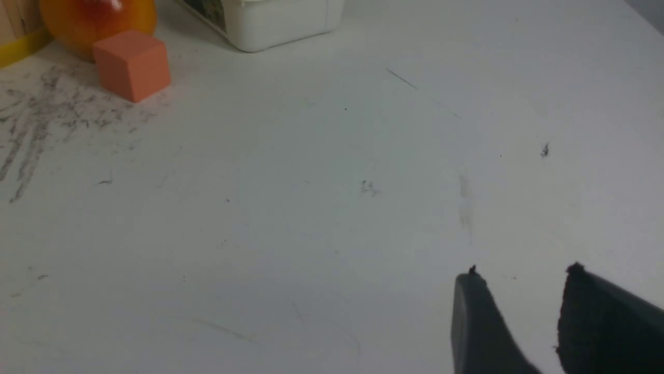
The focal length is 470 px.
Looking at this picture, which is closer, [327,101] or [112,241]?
[112,241]

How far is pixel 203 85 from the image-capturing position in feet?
1.27

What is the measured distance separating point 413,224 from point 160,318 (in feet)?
0.50

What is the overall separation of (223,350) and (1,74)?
313 mm

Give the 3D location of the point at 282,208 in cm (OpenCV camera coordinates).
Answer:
(-3.7, 0.8, 29.5)

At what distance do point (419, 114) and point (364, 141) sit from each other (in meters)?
0.06

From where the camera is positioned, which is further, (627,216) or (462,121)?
(462,121)

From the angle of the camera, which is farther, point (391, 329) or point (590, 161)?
point (590, 161)

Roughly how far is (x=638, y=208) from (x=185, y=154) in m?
0.31

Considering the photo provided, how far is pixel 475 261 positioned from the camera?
277mm

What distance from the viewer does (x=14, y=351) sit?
21.5 cm

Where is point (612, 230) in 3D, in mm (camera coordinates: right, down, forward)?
(175, 23, 305)

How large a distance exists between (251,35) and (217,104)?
89 millimetres

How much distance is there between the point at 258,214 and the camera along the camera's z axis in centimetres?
28.9

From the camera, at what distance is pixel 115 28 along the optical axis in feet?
1.21

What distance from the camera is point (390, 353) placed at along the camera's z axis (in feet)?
0.75

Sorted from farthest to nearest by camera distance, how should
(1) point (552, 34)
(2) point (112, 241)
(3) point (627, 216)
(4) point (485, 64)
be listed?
(1) point (552, 34) → (4) point (485, 64) → (3) point (627, 216) → (2) point (112, 241)

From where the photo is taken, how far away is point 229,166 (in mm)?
319

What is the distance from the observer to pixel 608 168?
0.35 m

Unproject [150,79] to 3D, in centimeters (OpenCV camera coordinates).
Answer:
(-14.7, -8.9, 36.4)

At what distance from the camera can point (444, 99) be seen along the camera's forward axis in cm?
40.3

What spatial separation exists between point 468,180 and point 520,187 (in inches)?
1.43

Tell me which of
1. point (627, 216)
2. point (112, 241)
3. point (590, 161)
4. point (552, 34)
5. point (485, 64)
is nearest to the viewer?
point (112, 241)
